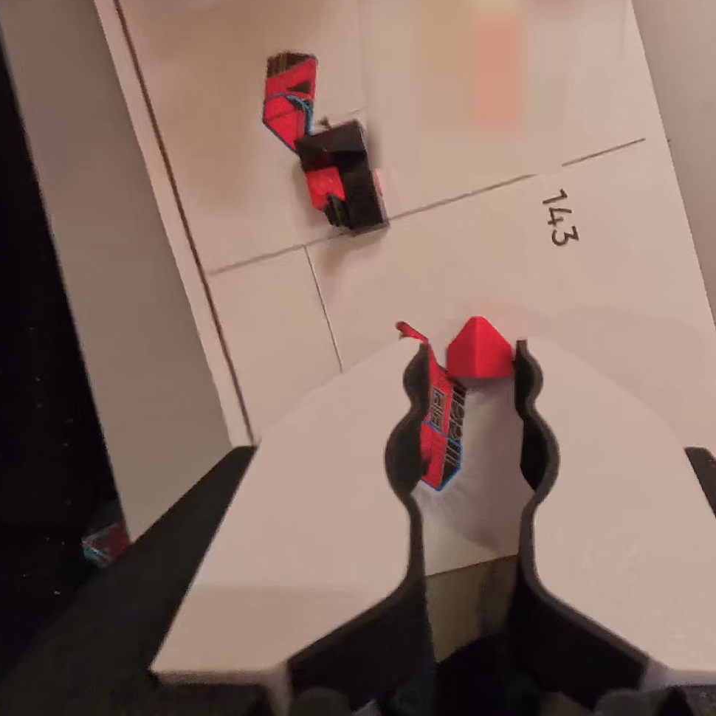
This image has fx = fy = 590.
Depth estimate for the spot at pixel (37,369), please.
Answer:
Approximately 23.9 cm.
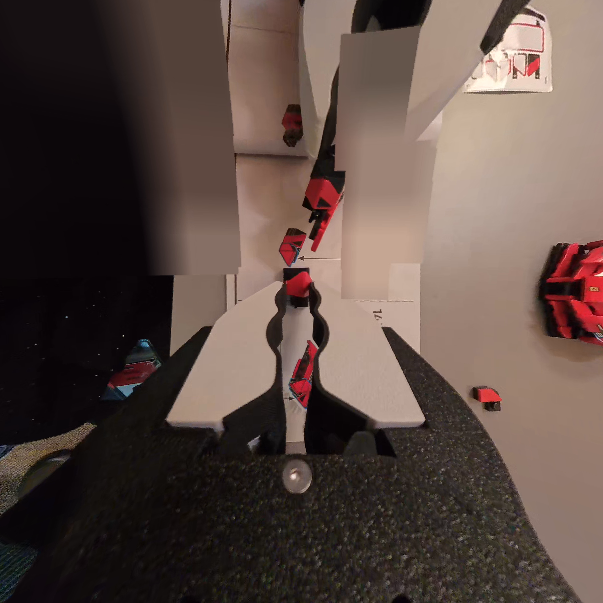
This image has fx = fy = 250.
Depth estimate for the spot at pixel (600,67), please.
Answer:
Approximately 17.7 cm.
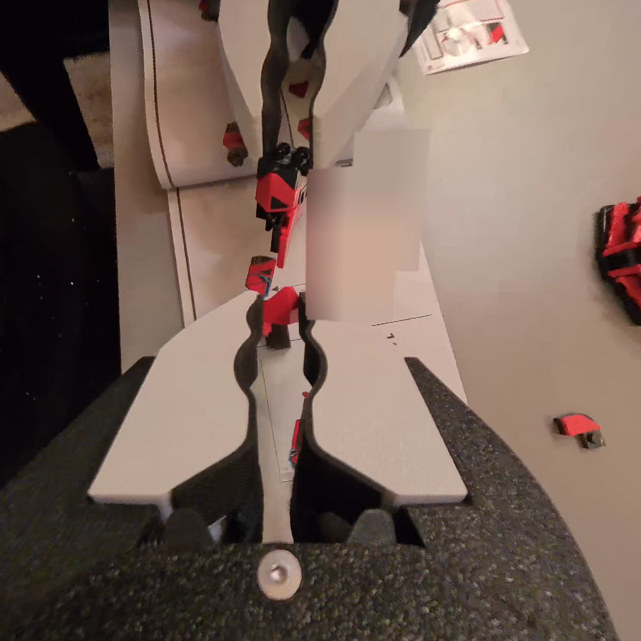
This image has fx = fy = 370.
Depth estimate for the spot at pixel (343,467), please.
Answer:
Approximately 6.9 cm.
